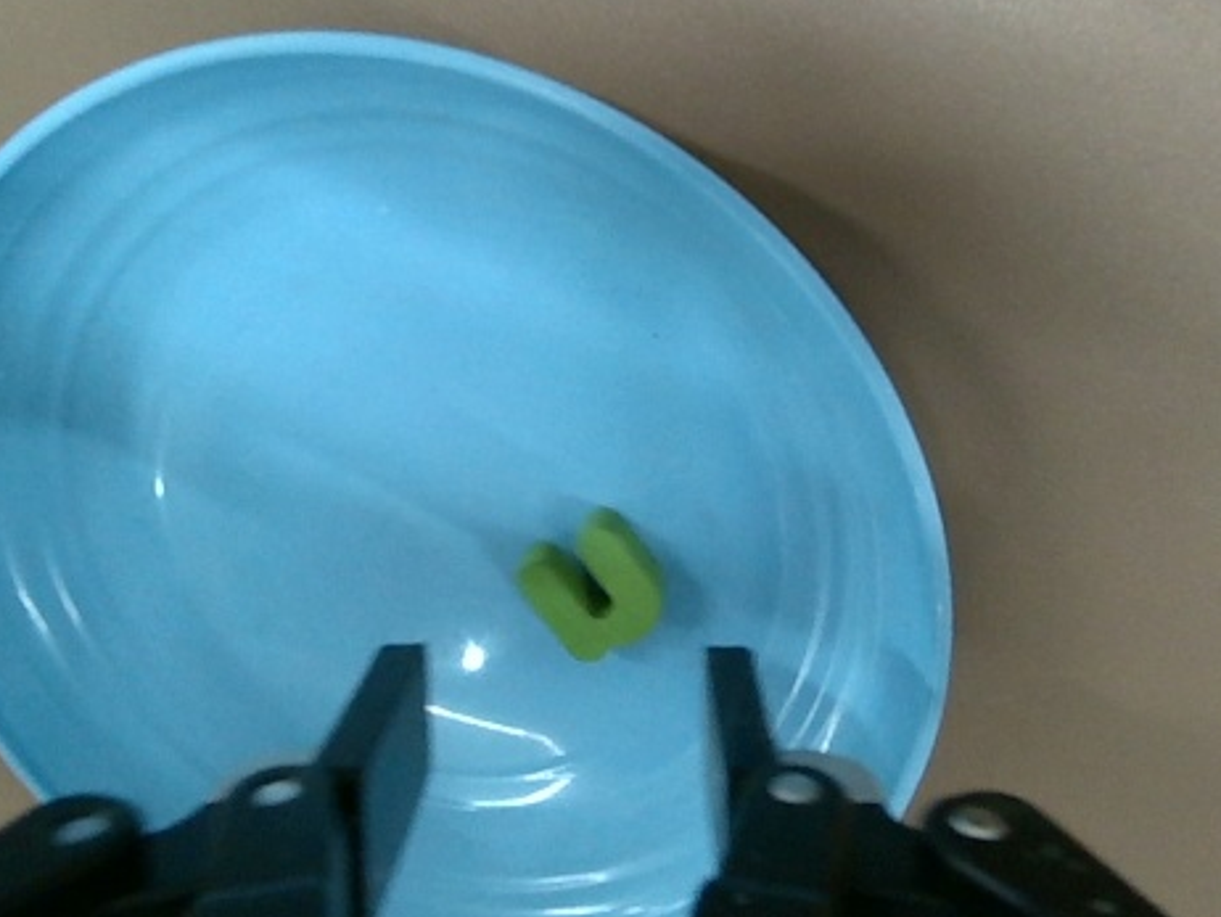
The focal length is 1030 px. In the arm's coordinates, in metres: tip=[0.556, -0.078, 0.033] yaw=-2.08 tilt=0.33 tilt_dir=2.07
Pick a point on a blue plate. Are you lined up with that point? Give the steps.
Blue plate: pixel (305, 326)
Going straight down, the gripper lands at: (597, 592)
Gap right in the image ≈ -0.055 m
Gap up in the image ≈ 0.049 m
Image right, in the arm's axes = (cos(yaw), sin(yaw)) = (cos(-2.08), sin(-2.08)) = (-0.487, -0.873)
Image up, in the arm's axes = (-sin(yaw), cos(yaw)) = (0.873, -0.487)
Move = gap right × image right + gap up × image up = -0.055 × (-0.487, -0.873) + 0.049 × (0.873, -0.487) = (0.070, 0.024) m
New position = tip + move = (0.556, -0.078) + (0.070, 0.024) = (0.626, -0.054) m
Distance to move = √(0.070² + 0.024²) = 0.074 m
Lined up (within 0.02 m)? 0.074 ≥ 0.02, so no
